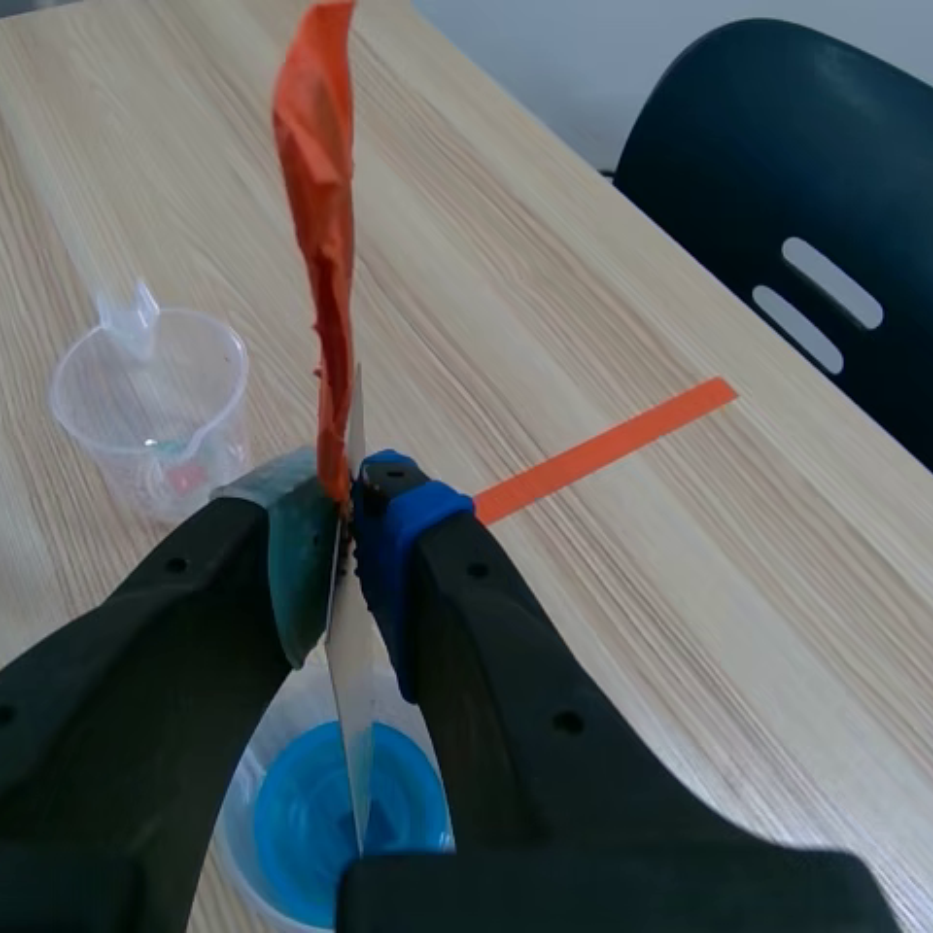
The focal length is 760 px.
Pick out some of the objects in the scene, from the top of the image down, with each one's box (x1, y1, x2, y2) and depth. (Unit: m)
orange strip: [272, 0, 356, 505], 0.083 m
clear plastic measuring cup: [49, 284, 249, 523], 0.433 m
orange strip: [474, 377, 737, 525], 0.452 m
clear cup with blue liquid: [214, 663, 453, 933], 0.325 m

